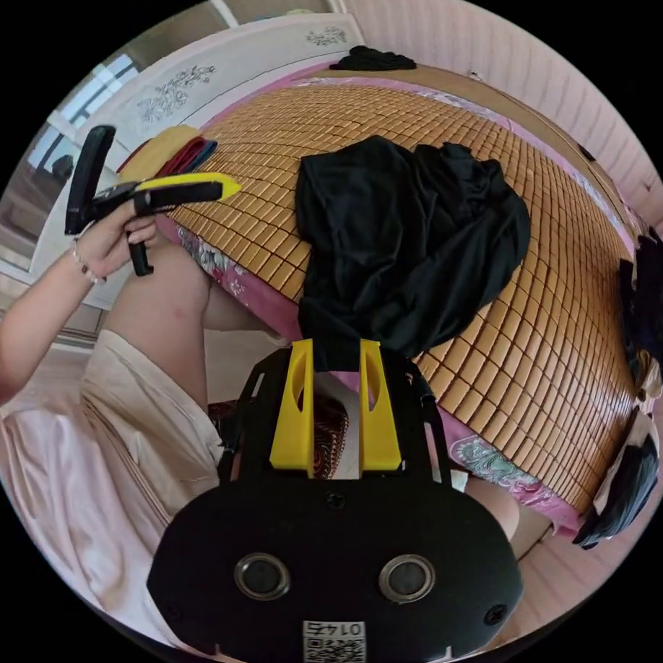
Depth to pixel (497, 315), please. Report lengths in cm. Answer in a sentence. Relative to the camera, pixel (497, 315) sits at a depth of 19.1 cm.
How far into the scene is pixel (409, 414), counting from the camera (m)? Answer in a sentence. Measured from the camera, pixel (409, 414) is 0.070 m away.
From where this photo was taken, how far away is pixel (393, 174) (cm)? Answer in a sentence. From the lens, pixel (393, 174) is about 22.4 cm away.
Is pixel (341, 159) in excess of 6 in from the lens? yes
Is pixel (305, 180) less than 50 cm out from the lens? yes
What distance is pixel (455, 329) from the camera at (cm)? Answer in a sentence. The depth of pixel (455, 329) is 18.8 cm.
